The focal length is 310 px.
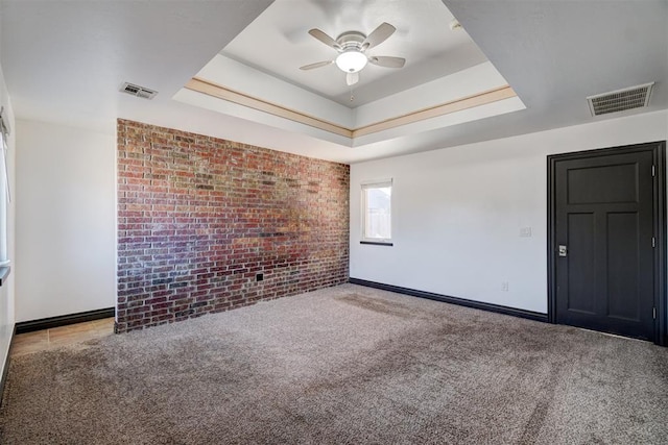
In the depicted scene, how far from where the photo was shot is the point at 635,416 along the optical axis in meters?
1.96

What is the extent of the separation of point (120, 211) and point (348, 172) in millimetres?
3856

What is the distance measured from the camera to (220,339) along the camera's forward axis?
3.27 metres

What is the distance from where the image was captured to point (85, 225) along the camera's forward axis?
394 cm

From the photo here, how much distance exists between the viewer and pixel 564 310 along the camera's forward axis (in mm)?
3734

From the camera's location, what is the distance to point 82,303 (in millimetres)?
3930

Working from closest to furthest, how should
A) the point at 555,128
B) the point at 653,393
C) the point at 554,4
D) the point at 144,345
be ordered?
the point at 554,4
the point at 653,393
the point at 144,345
the point at 555,128

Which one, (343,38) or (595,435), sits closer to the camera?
(595,435)

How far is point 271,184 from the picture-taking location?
190 inches

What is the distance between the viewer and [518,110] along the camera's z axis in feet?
10.4

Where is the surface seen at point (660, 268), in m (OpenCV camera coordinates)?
(3.36, 0.47, 3.19)

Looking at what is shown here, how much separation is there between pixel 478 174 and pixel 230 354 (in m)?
3.92

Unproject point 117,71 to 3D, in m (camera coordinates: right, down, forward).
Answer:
(-1.70, -1.19, 2.43)

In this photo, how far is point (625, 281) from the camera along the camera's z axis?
3.39 meters

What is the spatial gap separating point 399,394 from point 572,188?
10.7 ft

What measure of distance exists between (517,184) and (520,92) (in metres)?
1.64

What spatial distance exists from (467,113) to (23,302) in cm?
549

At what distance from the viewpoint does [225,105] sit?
3273 mm

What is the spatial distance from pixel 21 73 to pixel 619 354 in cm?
567

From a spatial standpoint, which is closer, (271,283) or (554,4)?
(554,4)

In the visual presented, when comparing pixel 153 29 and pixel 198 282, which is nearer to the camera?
pixel 153 29

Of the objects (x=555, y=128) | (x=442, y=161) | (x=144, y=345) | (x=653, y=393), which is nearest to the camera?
(x=653, y=393)

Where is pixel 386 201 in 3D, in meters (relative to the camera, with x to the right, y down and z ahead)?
(0.97, -0.39, 5.70)
